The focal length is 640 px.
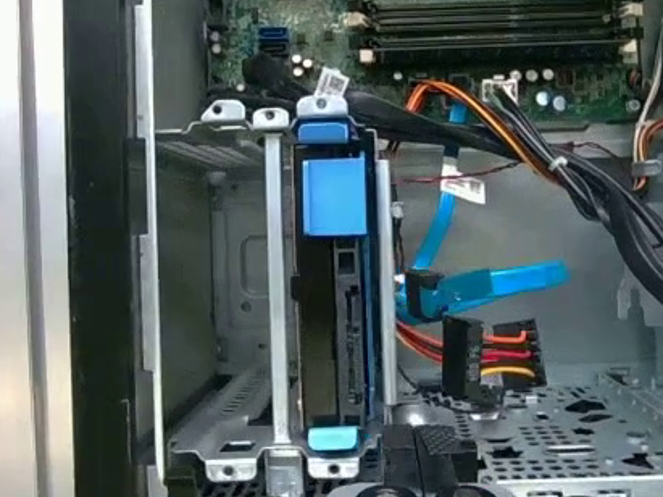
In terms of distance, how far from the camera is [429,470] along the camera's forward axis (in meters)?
0.139

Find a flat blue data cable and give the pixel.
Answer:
(483, 291)

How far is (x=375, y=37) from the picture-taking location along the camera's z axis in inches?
13.59

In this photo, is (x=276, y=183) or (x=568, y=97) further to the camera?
(x=568, y=97)

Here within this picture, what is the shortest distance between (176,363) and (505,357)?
151 mm

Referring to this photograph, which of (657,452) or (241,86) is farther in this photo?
(241,86)

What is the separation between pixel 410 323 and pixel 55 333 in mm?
231

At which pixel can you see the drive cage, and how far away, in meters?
(233,283), 0.380 meters

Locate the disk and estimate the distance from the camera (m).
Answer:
(341, 202), 0.219 m

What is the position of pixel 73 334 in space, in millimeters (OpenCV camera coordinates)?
(-82, 27, 211)

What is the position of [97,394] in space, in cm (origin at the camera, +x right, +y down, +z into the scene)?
(-7.4, 4.6, 21.1)

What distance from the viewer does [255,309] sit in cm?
37.9

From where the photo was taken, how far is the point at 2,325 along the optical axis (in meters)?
0.398

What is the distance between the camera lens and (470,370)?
0.627 ft

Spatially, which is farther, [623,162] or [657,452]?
[623,162]

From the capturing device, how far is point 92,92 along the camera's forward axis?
207 mm

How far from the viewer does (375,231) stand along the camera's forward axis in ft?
0.759

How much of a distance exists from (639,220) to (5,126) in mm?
359

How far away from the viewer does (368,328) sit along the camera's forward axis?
0.753ft

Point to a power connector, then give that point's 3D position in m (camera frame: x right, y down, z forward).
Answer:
(483, 355), at (0.049, 0.035, 0.207)

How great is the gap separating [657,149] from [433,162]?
11.7 cm
